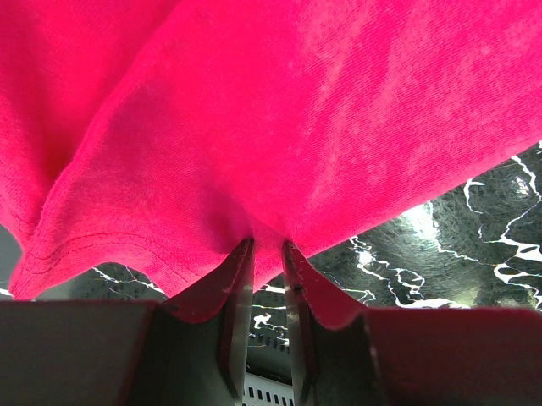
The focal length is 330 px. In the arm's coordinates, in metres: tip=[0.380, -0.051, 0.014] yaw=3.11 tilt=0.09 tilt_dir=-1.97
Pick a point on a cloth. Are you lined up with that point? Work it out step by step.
Cloth: pixel (174, 130)
Where the gripper would land: (267, 248)
Offset right in the image: about -0.029 m
Offset up in the image: about 0.062 m
Image right, in the arm's axes = (cos(yaw), sin(yaw)) = (cos(3.11), sin(3.11)) = (-1.000, 0.032)
Image up, in the arm's axes = (-sin(yaw), cos(yaw)) = (-0.032, -1.000)
Move = offset right * image right + offset up * image up = -0.029 * (-1.000, 0.032) + 0.062 * (-0.032, -1.000) = (0.027, -0.063) m
Goal = tip + move = (0.380, -0.051) + (0.027, -0.063) = (0.407, -0.114) m
Distance to move = sqrt(0.027^2 + (-0.063)^2) = 0.069 m
Lined up (within 0.02 m)? 0.069 >= 0.02, so no
